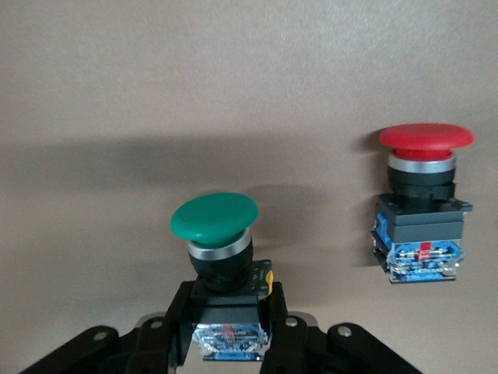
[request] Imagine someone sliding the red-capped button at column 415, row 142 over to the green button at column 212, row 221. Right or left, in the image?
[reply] left
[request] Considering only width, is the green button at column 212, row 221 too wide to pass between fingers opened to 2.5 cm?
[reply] yes
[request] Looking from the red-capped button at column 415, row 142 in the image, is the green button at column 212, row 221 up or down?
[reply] down
